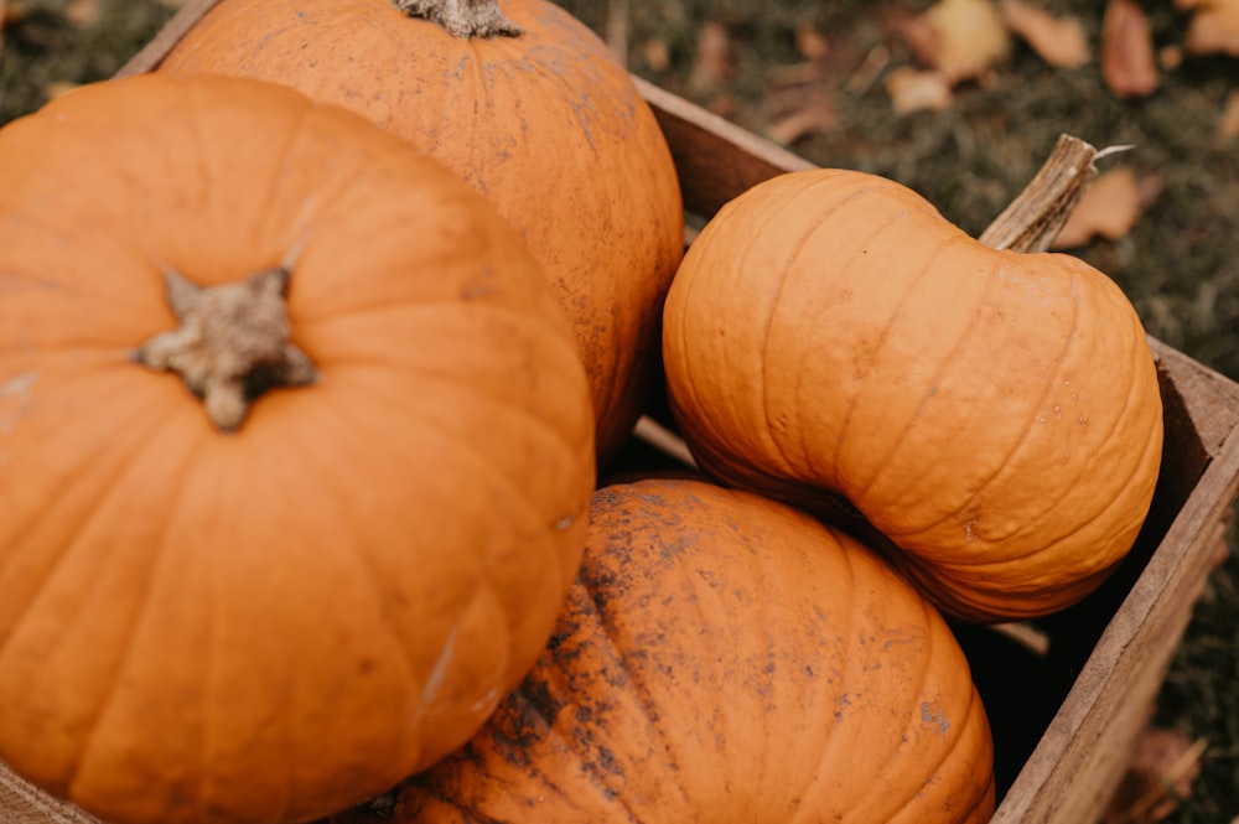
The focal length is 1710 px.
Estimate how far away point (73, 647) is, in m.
0.500
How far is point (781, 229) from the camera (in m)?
0.645
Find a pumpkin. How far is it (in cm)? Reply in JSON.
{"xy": [919, 389], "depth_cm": 61.2}
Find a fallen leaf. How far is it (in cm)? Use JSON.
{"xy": [1108, 207], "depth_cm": 106.7}
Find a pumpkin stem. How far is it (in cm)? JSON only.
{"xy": [229, 343], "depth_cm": 49.3}
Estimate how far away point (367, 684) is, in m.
0.514
